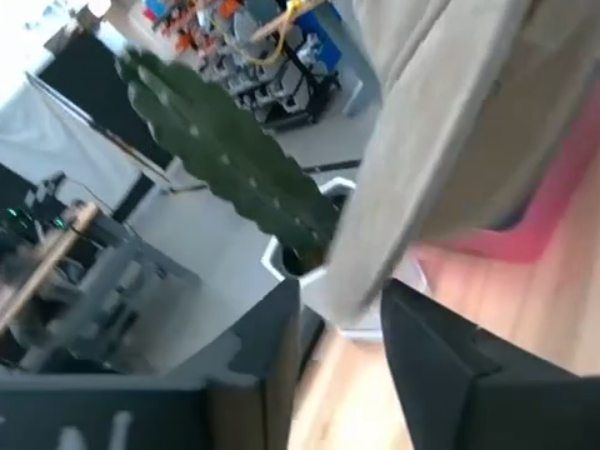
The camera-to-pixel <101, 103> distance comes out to 450 cm.
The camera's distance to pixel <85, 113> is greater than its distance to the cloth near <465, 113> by 432 cm.
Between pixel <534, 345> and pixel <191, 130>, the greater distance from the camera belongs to pixel <534, 345>.
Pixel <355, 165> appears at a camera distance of 258 cm.
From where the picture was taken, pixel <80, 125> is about 440 cm away.
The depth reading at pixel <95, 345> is 279 cm.
